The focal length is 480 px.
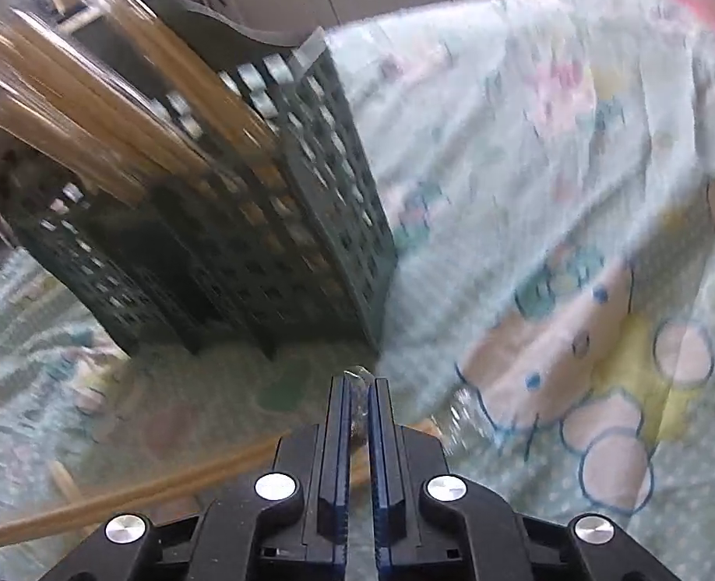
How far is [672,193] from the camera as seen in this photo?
0.649ft

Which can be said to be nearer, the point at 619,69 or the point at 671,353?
the point at 671,353

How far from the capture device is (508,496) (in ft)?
0.490

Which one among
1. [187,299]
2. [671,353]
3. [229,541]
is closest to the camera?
[229,541]

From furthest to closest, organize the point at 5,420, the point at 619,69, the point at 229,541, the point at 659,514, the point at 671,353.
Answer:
the point at 619,69 > the point at 5,420 > the point at 671,353 > the point at 659,514 > the point at 229,541

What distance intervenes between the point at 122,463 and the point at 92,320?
134 millimetres

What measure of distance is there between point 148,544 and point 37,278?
1.381ft

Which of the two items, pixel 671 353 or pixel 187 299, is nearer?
pixel 671 353

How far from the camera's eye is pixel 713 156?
20.4 cm

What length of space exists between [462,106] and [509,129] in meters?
0.053

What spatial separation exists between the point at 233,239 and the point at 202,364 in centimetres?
9.4

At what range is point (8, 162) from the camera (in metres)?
1.005

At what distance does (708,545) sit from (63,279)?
1.042 ft

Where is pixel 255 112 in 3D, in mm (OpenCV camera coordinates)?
(-47, -82, 207)

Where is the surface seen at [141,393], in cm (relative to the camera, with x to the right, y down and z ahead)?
(-12.0, 5.8, 24.4)

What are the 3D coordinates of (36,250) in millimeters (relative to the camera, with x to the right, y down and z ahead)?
(-173, -20, 215)

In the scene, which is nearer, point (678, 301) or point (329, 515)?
point (329, 515)

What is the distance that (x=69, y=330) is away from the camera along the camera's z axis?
307 millimetres

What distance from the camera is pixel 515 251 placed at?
0.727ft

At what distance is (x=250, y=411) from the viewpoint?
0.700 feet

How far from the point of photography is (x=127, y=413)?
9.31 inches

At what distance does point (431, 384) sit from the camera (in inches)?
7.55

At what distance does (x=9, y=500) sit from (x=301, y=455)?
261 mm
